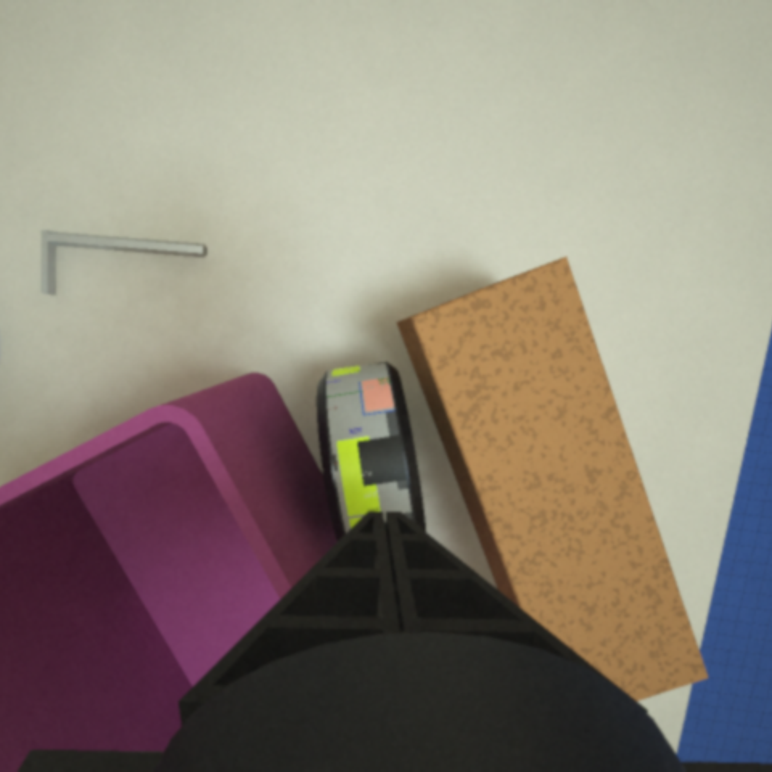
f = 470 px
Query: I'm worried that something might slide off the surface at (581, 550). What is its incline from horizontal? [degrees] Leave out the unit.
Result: 0
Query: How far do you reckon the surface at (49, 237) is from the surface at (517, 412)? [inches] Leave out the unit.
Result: 9
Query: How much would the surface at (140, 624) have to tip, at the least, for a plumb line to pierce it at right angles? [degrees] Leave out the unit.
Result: 90
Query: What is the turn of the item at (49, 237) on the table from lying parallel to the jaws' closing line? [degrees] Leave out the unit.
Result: 4
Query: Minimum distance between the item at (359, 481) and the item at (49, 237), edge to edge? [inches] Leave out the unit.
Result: 4
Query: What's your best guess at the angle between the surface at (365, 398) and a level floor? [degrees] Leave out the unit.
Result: 49
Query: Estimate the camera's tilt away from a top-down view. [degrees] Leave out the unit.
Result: 7
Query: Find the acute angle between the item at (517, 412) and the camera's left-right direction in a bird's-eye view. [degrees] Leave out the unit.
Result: 69
